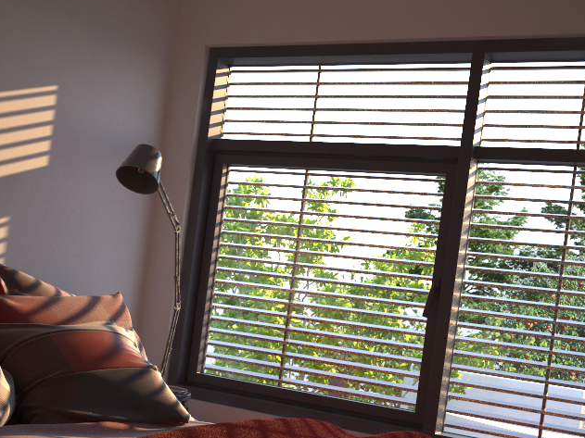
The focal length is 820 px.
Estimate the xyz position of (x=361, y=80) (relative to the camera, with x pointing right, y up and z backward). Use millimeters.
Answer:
(356, 717, -4393)

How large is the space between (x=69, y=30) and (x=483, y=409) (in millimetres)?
2648

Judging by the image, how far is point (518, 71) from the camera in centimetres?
404

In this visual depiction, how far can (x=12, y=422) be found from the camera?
2637 mm

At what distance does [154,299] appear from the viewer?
4.55 m

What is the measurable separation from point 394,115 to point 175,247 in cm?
130

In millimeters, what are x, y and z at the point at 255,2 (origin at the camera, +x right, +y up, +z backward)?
(-199, 1148, -4537)

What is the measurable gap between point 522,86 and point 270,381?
196cm

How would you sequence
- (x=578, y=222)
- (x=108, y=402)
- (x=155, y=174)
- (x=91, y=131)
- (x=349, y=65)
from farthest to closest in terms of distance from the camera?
(x=349, y=65)
(x=91, y=131)
(x=578, y=222)
(x=155, y=174)
(x=108, y=402)

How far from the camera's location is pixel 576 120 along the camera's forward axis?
389cm

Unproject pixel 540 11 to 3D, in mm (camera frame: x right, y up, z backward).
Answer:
(1123, 931, -3863)

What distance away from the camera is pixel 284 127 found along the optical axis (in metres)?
4.55

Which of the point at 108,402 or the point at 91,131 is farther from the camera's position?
the point at 91,131

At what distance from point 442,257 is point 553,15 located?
3.93ft

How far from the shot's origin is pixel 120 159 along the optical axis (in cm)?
432

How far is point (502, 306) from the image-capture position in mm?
3896

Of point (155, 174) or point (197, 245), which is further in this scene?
point (197, 245)

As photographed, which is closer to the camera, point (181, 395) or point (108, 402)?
point (108, 402)

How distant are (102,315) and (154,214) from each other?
138cm

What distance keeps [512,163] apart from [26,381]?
2474 millimetres

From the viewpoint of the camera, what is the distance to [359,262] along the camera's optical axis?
4.24 m

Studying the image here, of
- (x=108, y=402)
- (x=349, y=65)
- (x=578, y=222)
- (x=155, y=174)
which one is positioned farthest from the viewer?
(x=349, y=65)

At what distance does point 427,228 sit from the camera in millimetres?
4113
